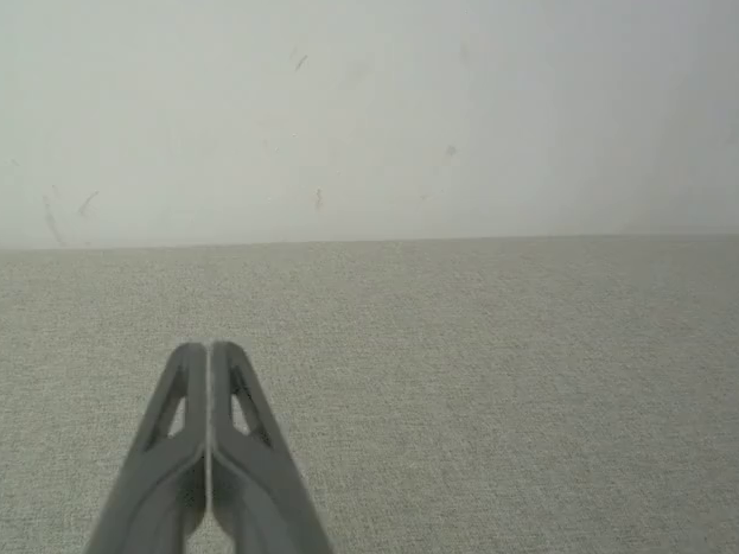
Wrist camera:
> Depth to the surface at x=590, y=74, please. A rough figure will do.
59 centimeters, roughly.
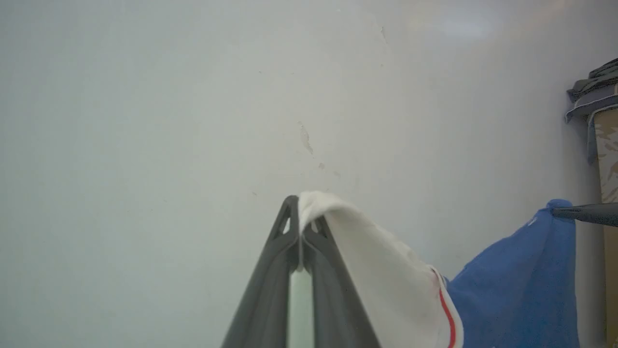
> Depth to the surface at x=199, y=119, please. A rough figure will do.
56 centimeters, roughly.
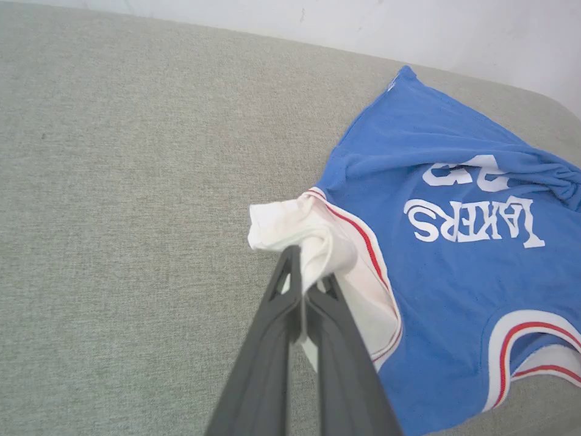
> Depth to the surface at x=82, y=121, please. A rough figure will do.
24 centimeters, roughly.
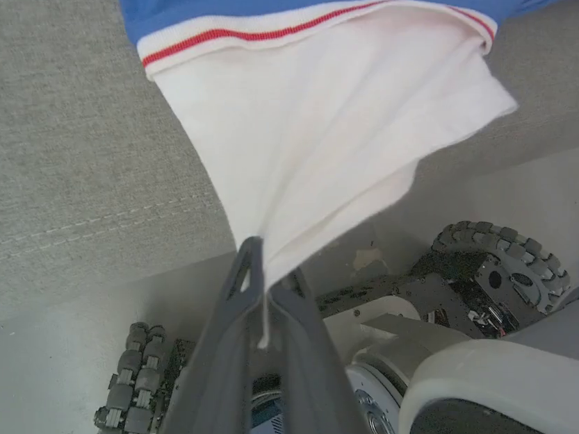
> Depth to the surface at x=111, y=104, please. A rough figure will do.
16 centimeters, roughly.
